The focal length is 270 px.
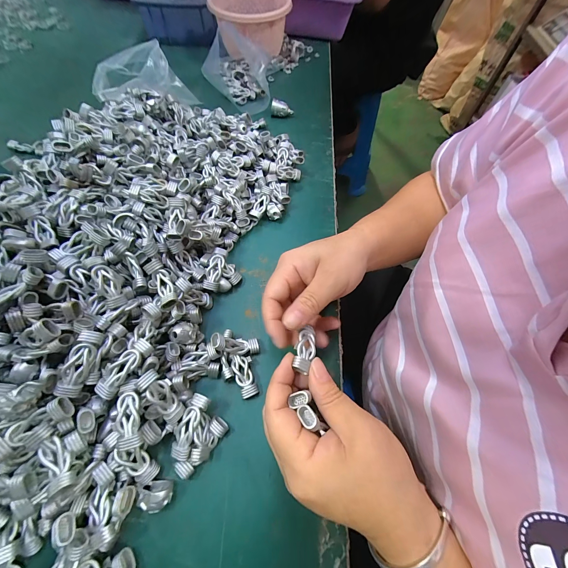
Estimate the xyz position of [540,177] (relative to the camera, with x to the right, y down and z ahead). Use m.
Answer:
(0.157, -0.065, 0.153)

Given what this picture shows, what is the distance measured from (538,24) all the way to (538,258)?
1445mm

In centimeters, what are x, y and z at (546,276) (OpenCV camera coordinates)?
(15.9, -0.5, 15.3)

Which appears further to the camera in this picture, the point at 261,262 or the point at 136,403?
the point at 261,262

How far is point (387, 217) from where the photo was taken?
26.9cm

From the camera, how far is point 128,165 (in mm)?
283

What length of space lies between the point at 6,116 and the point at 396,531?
27.90 inches

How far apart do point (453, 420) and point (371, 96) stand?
1.075 meters

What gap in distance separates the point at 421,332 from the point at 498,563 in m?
0.134

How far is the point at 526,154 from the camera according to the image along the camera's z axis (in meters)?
0.164

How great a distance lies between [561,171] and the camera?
0.142m

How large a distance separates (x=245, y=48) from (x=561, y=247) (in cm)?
55.1

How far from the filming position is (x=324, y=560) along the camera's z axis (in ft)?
0.637

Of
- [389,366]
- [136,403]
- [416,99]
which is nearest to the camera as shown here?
[136,403]

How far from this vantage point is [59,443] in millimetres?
184

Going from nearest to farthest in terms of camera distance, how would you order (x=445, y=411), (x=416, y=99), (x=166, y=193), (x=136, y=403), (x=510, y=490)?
1. (x=510, y=490)
2. (x=445, y=411)
3. (x=136, y=403)
4. (x=166, y=193)
5. (x=416, y=99)

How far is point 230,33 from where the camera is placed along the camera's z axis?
16.84 inches

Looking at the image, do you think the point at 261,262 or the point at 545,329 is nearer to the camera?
the point at 545,329

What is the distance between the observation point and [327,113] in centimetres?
44.5

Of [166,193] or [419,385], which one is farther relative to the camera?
[166,193]

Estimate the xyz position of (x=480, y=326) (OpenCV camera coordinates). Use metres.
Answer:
(0.144, 0.031, 0.189)

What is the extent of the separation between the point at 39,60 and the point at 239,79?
0.410 metres

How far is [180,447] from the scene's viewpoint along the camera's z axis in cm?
21.0
